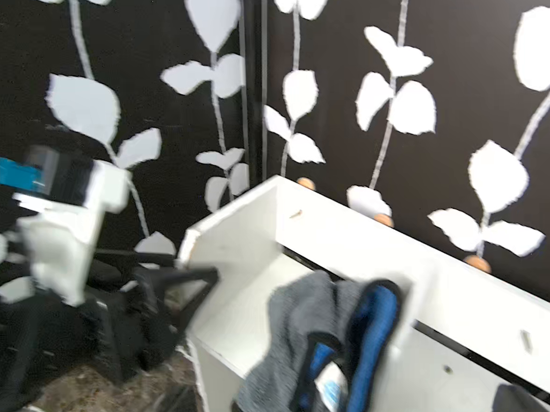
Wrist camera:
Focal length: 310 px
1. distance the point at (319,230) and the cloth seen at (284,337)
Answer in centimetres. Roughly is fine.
13
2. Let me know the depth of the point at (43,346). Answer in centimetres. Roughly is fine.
22
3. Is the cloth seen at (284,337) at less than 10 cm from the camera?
no
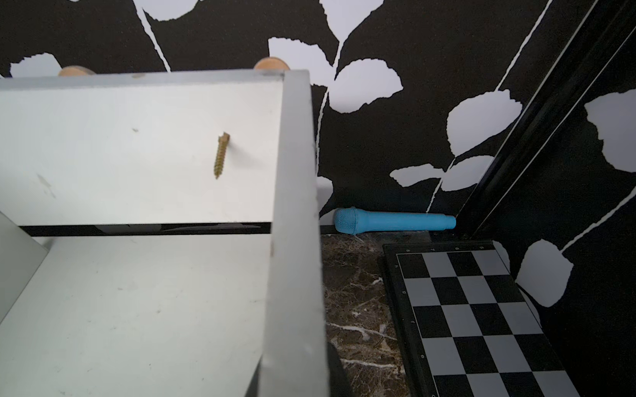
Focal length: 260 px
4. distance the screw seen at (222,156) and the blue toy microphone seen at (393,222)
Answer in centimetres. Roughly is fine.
43
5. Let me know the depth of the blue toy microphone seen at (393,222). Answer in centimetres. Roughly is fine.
50
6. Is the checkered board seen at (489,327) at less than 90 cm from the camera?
yes
